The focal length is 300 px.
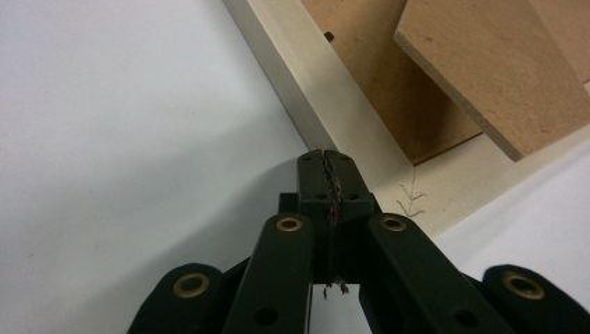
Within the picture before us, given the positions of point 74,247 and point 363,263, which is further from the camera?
point 74,247

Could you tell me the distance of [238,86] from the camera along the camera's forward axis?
15.1cm

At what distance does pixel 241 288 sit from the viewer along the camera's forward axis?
5.5 cm

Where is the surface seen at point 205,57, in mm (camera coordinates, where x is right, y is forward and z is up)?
(-46, 152, 56)

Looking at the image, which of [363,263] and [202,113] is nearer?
[363,263]

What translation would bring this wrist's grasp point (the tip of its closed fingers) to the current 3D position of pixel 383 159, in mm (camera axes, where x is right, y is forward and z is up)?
(27, 11, 11)

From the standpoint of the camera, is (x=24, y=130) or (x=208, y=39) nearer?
(x=24, y=130)

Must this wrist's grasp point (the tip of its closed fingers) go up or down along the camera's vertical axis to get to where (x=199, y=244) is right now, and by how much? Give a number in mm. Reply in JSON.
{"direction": "down", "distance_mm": 23}

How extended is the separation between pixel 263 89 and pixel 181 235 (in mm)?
80

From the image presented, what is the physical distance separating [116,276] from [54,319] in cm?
2.1

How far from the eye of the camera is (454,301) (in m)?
0.05

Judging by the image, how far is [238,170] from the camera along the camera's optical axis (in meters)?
0.14

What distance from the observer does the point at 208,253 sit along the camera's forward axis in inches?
4.72

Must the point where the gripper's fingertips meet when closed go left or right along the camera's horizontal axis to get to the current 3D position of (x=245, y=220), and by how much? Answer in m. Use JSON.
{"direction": "left", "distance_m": 0.031}

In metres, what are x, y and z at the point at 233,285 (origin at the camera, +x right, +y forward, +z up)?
(-0.014, 0.066, -0.026)

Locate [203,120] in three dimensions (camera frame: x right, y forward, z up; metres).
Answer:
(-0.042, 0.140, 0.022)

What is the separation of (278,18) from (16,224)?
5.19 inches

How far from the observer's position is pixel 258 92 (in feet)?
0.50

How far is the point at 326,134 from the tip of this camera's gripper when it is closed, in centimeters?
2.2

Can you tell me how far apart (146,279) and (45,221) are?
4.2 centimetres

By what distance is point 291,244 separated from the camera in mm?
67

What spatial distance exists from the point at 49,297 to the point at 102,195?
0.123 ft

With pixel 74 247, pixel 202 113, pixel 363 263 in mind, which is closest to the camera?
pixel 363 263

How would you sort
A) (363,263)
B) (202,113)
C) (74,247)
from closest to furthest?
(363,263) → (74,247) → (202,113)

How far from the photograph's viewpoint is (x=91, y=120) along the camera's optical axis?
0.417 ft

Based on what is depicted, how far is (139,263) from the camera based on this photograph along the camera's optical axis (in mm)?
112
